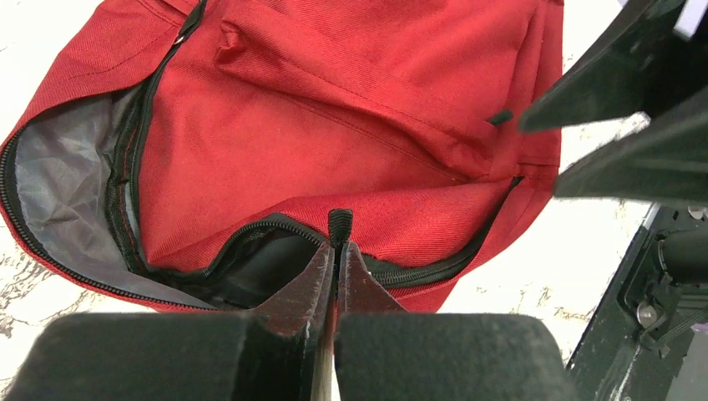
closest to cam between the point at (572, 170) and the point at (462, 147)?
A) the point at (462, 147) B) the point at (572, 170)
B)

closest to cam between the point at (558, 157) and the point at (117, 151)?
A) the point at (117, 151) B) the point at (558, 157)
A)

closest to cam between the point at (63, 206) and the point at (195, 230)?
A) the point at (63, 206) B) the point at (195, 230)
A)

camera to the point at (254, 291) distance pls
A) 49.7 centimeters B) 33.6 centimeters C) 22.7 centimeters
C)

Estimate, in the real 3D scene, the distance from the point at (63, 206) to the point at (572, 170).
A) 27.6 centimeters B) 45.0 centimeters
A)

